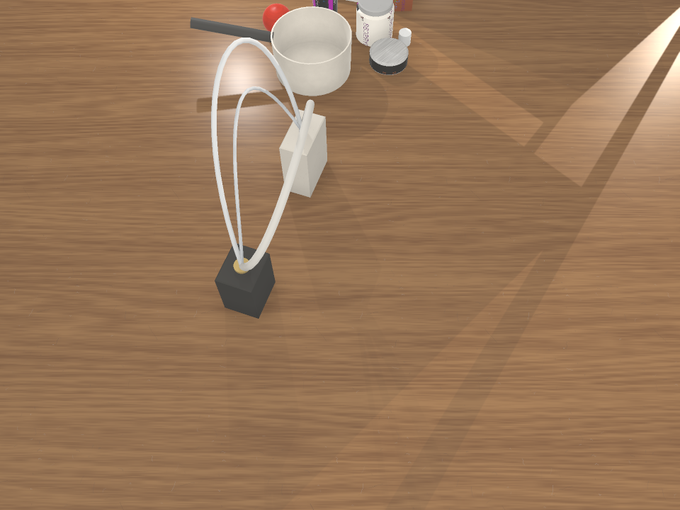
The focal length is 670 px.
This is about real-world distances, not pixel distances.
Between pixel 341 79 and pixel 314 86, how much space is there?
0.062 meters

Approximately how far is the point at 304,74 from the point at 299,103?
6.8cm

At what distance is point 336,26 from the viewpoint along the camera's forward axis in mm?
1449

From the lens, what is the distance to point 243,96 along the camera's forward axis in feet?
3.349

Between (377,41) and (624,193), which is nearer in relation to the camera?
(624,193)

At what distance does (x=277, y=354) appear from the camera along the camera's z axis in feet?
3.761

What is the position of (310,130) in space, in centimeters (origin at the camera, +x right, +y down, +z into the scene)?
(-5.4, -22.7, 121.3)

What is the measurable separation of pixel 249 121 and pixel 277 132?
0.220 feet

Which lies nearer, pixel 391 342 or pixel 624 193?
pixel 391 342

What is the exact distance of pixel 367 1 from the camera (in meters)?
1.429

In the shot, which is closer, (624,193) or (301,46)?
(624,193)

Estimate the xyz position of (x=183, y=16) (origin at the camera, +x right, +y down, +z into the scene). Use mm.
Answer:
(-367, -558, 1557)

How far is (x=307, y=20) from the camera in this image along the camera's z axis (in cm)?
145.8

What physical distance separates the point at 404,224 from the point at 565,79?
1.713 feet

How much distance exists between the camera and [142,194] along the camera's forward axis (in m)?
1.312

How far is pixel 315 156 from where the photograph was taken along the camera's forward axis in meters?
1.248

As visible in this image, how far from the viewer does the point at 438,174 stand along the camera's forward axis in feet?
4.359
